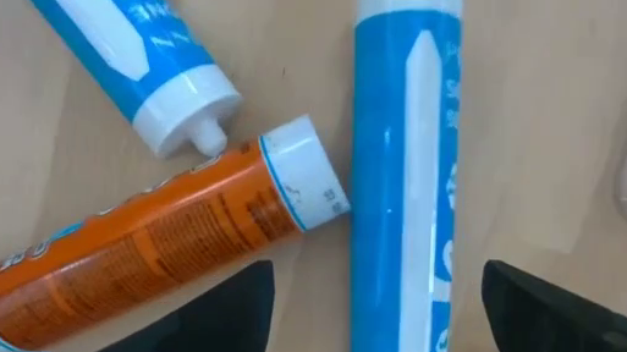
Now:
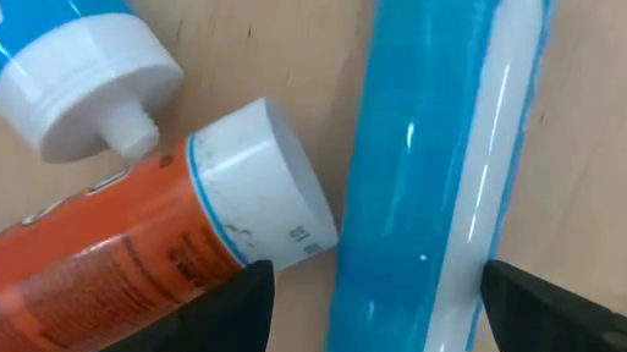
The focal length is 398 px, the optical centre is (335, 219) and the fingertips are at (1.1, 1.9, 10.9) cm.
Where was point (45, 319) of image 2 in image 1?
[162, 251]
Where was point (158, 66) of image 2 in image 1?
[229, 96]
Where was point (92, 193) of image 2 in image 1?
[194, 172]
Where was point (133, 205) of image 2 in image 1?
[225, 176]
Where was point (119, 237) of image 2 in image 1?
[215, 195]
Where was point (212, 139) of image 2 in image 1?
[275, 137]
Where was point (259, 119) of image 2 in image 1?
[304, 123]
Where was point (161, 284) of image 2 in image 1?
[239, 227]
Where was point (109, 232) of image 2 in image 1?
[208, 193]
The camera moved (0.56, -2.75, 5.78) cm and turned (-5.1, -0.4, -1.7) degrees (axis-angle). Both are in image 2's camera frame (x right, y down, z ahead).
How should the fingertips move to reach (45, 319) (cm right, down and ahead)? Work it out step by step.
Match in image 1: (162, 251)
Lens distortion: small
Corrected for the turn = (162, 251) rotated by (5.1, 0.4, 1.7) degrees = (165, 210)
Disparity in x = 165 − 45 = 120 px
Pixels from centre = 165 − 335 = -170 px
Depth = (focal length × move right − pixels from centre × move ahead) / disparity = (398 × 0.56 − (-170) × 5.78) / 120 = (222.88 − (-982.6)) / 120 = 1205.48 / 120 = 10.0 cm
Right of the camera = (x − centre x) × depth / focal length = (45 − 335) × 10.0 / 398 = -7.3 cm
Down from the camera = (y − centre y) × depth / focal length = (319 − 219) × 10.0 / 398 = 2.5 cm
Offset = (right, down, depth) − fingertips = (-7.3, 2.5, 10.0) − (1.1, 1.9, 10.9) = (-8.4, 0.6, -0.9) cm
Would closing now pinch that exact spot? no
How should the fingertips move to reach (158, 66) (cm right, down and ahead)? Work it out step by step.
Match in image 1: (229, 96)
Lens distortion: small
Corrected for the turn = (229, 96) rotated by (5.1, 0.4, 1.7) degrees = (233, 53)
Disparity in x = 233 − 158 = 75 px
Pixels from centre = 233 − 335 = -102 px
Depth = (focal length × move right − pixels from centre × move ahead) / disparity = (398 × 0.56 − (-102) × 5.78) / 75 = (222.88 − (-589.56)) / 75 = 812.44 / 75 = 10.8 cm
Right of the camera = (x − centre x) × depth / focal length = (158 − 335) × 10.8 / 398 = -4.8 cm
Down from the camera = (y − centre y) × depth / focal length = (66 − 219) × 10.8 / 398 = -4.2 cm
Offset = (right, down, depth) − fingertips = (-4.8, -4.2, 10.8) − (1.1, 1.9, 10.9) = (-5.9, -6.1, -0.1) cm
Would closing now pinch that exact spot? no
